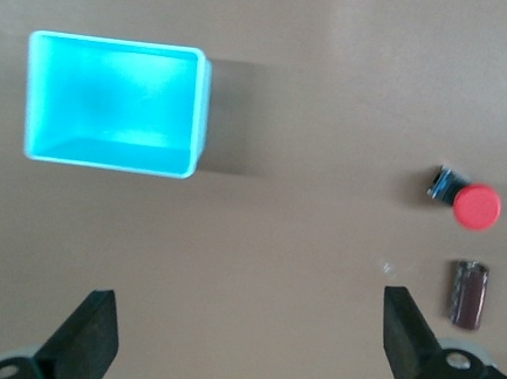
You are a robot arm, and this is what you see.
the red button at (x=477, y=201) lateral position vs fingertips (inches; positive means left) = -6.6
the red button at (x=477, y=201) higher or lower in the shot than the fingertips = higher
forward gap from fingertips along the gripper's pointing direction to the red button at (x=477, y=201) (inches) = 7.9
